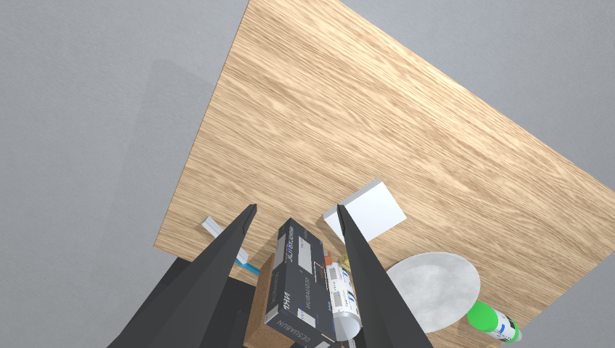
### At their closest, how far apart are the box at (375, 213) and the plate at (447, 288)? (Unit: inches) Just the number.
3

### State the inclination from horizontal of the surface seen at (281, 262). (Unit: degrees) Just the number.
90

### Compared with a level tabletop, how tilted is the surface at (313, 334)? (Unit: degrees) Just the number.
0

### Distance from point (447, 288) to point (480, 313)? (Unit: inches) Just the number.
3

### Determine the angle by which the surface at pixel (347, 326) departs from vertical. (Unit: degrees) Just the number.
90

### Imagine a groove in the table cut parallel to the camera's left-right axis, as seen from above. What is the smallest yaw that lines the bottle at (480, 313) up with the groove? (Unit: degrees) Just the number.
32

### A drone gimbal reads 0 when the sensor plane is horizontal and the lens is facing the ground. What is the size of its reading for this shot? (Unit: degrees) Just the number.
20

